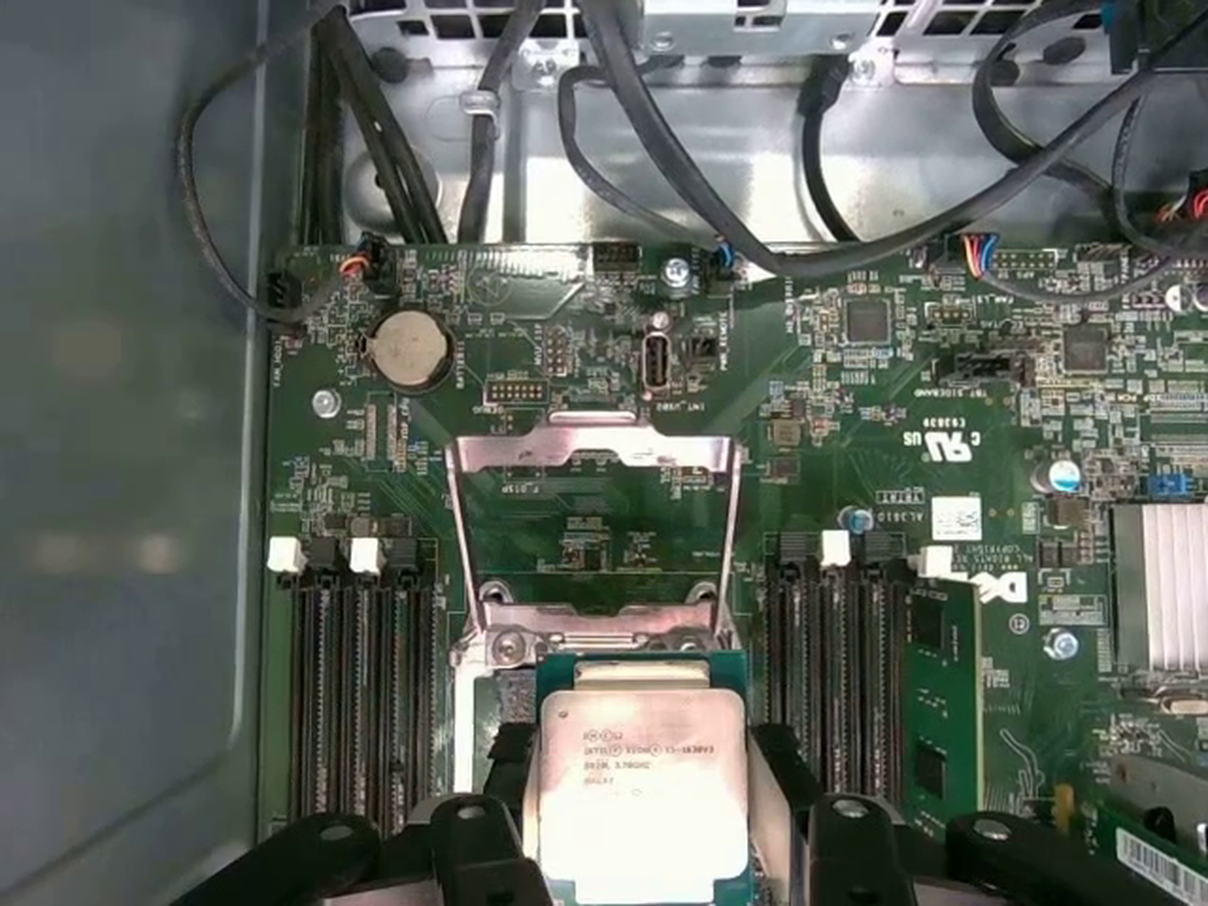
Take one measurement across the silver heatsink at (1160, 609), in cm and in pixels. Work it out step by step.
Real span: about 4.1 cm
Endpoints: (1160, 504), (1160, 671)
Span in the image = 671 - 504 = 167 px
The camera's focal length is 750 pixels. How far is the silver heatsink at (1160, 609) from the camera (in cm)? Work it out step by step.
Distance = focal length * real span / span in the image = 750 * 4.1 / 167 = 18.4 cm
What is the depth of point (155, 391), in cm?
15.9
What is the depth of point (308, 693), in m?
0.195
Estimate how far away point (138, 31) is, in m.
0.152
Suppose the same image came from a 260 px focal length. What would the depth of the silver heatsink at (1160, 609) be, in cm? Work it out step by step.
Distance = focal length * real span / span in the image = 260 * 4.1 / 167 = 6.4 cm
